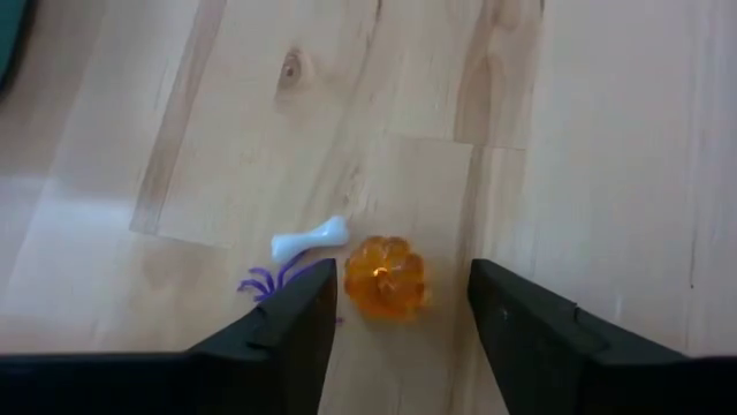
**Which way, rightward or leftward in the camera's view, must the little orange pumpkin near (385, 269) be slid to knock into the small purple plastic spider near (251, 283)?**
Leftward.

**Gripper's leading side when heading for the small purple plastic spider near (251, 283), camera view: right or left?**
Left.

